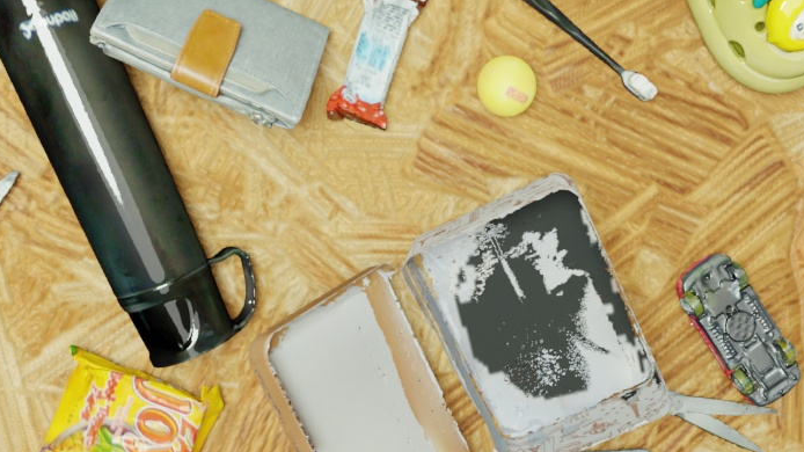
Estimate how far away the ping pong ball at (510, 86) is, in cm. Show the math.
Edge pixels: (506, 55), (506, 117)
True span ≈ 4.2 cm
Span in pixels = 117 - 55 = 62 px
Focal length ≈ 1060 px
Depth = focal length * true span / span in pixels = 1060 * 4.2 / 62 = 71.8 cm
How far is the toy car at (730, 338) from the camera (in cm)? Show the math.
Edge pixels: (696, 263), (782, 395)
True span ≈ 11.8 cm
Span in pixels = sqrt((782 - 696)^2 + (395 - 263)^2) = 158 px
Depth = focal length * true span / span in pixels = 1060 * 11.8 / 158 = 79.2 cm
